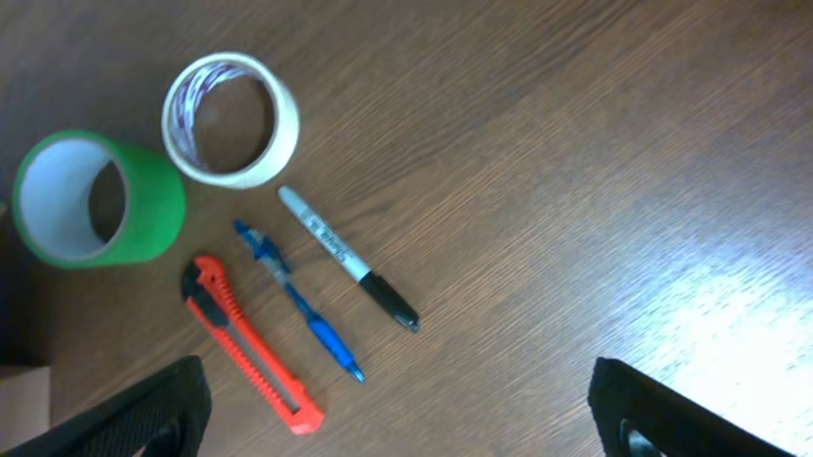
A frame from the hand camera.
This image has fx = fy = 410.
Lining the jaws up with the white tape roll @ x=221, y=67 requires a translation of 5.1 inches left and 2.1 inches up.
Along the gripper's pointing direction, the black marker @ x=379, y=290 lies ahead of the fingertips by 6.5 inches.
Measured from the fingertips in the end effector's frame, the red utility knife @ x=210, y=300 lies 5.5 inches left, 3.9 inches down and 6.8 inches forward.
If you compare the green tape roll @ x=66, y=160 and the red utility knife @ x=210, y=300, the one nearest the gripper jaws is the red utility knife.
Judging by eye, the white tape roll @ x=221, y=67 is 11.4 inches from the camera.
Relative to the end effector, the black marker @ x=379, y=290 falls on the left.
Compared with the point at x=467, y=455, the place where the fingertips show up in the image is higher.
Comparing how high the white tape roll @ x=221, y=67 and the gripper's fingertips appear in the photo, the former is higher.
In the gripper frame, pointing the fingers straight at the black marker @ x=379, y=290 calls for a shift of 0.7 inches left and 3.3 inches down.
